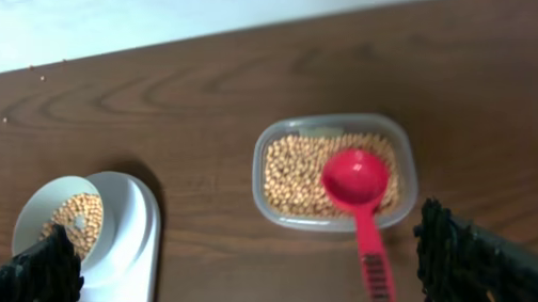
Q1. how far to strafe and how far to raise or lower to aim at the white scale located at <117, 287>
(A) left: 13.9 centimeters; down: 27.2 centimeters
(B) left: 13.9 centimeters; up: 27.2 centimeters
(C) right: 13.9 centimeters; down: 27.2 centimeters
(D) right: 13.9 centimeters; up: 27.2 centimeters
A1. A

Q2. Horizontal alignment with the bowl located at <61, 189> requires moving which way, left or right?
(A) left
(B) right
A2. A

Q3. How long is a straight line from the fingertips to the scoop located at <355, 174>?
(A) 17.8 centimeters
(B) 30.0 centimeters
A3. B

Q4. With 10 centimeters more along my pointing direction, would I still be short of the white scale?
(A) No
(B) Yes
A4. B

